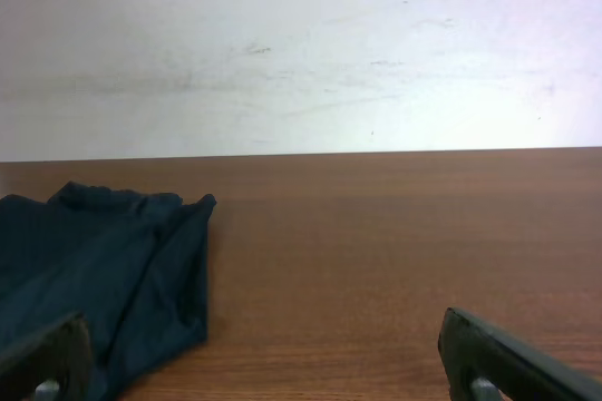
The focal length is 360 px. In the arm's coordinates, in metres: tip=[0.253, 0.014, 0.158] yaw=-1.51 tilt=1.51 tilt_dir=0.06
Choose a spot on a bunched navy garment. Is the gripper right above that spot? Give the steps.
Bunched navy garment: pixel (56, 273)
Spot straight below the gripper: below the image
Error right in the image ≈ -0.179 m
Error up in the image ≈ 0.163 m
Image right, in the arm's axes = (cos(yaw), sin(yaw)) = (cos(-1.51), sin(-1.51)) = (0.061, -0.998)
Image up, in the arm's axes = (-sin(yaw), cos(yaw)) = (0.998, 0.061)
Move = error right · image right + error up · image up = -0.179 · (0.061, -0.998) + 0.163 · (0.998, 0.061) = (0.152, 0.189) m
Target = tip + move = (0.253, 0.014) + (0.152, 0.189) = (0.405, 0.203) m
Length of the move = √(0.152² + 0.189²) = 0.243 m
Lined up (within 0.02 m)? 0.243 ≥ 0.02, so no
